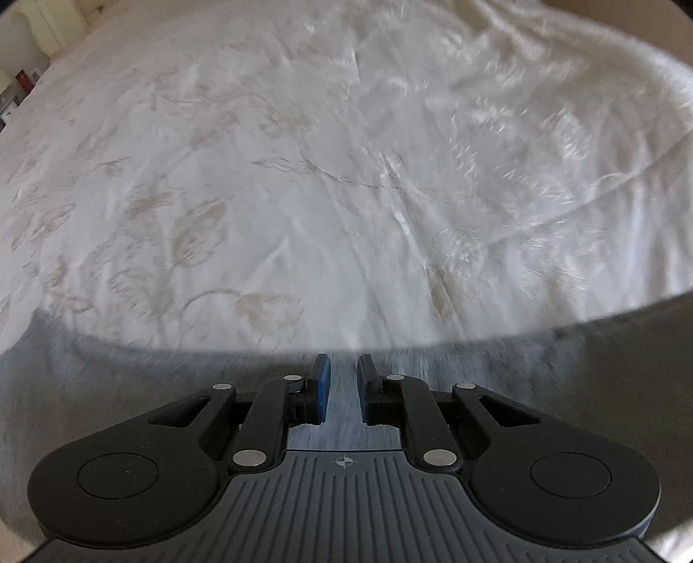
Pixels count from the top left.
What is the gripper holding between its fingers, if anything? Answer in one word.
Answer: Nothing
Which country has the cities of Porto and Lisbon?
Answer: Portugal
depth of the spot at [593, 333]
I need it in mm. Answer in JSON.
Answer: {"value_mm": 164}
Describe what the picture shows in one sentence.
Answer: A black two-fingered gripper at the bottom of the view faces a dark grey piece of fabric spread across a whitish cover with a faded leafy pattern.
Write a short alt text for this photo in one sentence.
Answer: An open black gripper hovers over grey fabric lying on a pale, leaf-patterned cloth.
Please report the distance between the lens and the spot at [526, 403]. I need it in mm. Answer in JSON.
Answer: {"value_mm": 155}
